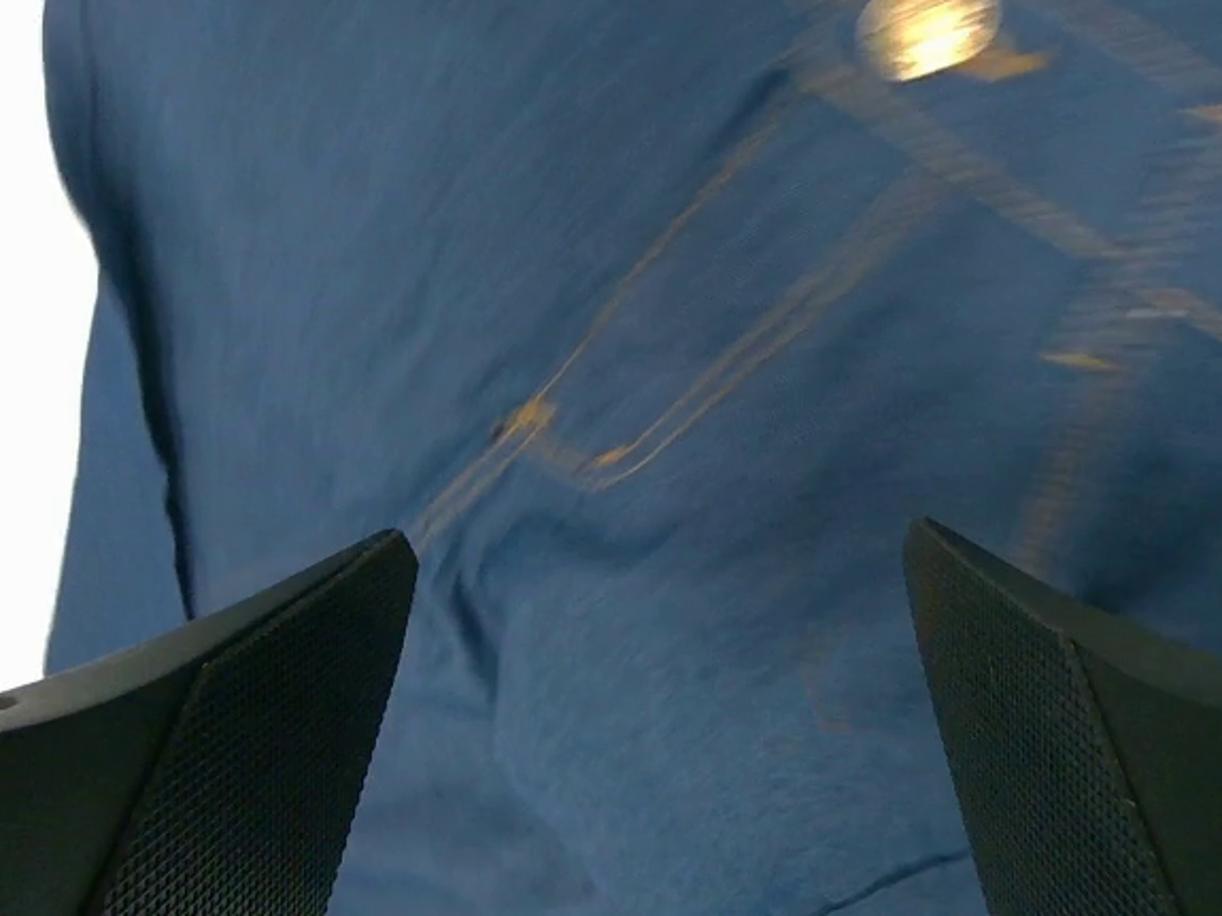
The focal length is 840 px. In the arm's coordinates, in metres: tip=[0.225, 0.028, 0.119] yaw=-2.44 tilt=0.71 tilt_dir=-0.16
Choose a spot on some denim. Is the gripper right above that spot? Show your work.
Denim: pixel (532, 245)
Going straight down, the gripper lands at: (845, 389)
Gap right in the image ≈ -0.101 m
Gap up in the image ≈ 0.034 m
Image right, in the arm's axes = (cos(yaw), sin(yaw)) = (cos(-2.44), sin(-2.44)) = (-0.764, -0.645)
Image up, in the arm's axes = (-sin(yaw), cos(yaw)) = (0.645, -0.764)
Move = gap right × image right + gap up × image up = -0.101 × (-0.764, -0.645) + 0.034 × (0.645, -0.764) = (0.099, 0.039) m
New position = tip + move = (0.225, 0.028) + (0.099, 0.039) = (0.324, 0.067) m
Length of the move = √(0.099² + 0.039²) = 0.106 m
Lined up (within 0.02 m)? 0.106 ≥ 0.02, so no
